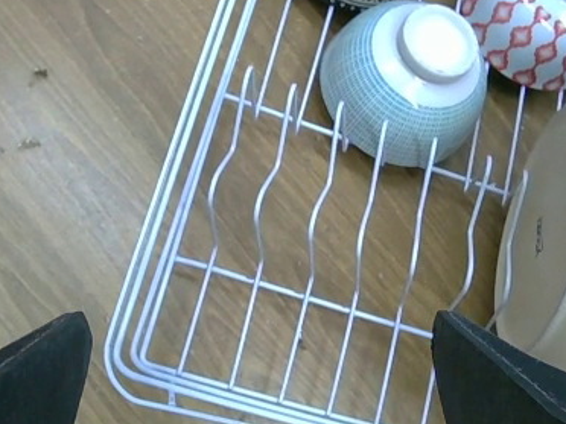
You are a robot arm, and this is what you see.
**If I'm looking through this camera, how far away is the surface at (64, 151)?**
About 0.360 m from the camera.

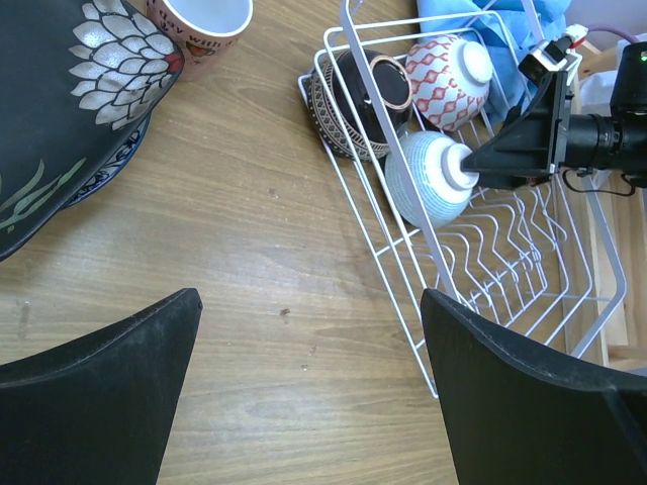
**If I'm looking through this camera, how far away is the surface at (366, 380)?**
About 0.404 m from the camera.

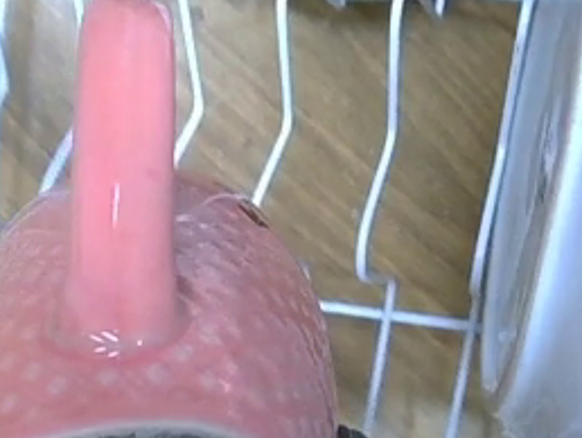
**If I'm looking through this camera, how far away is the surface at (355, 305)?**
About 0.328 m from the camera.

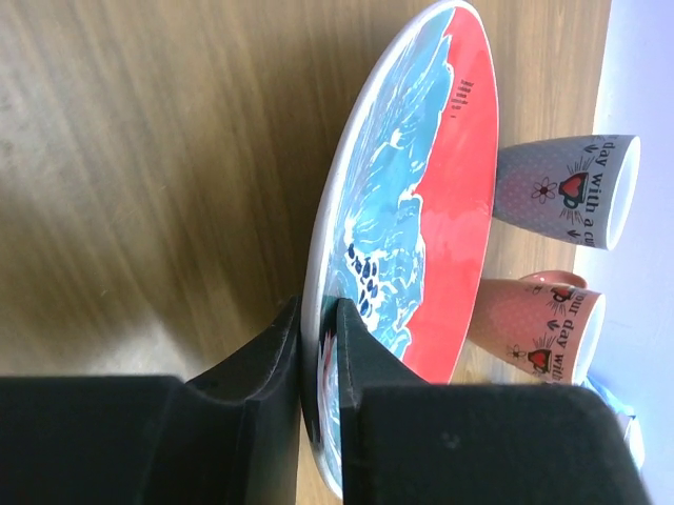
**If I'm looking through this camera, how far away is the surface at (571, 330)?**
About 0.264 m from the camera.

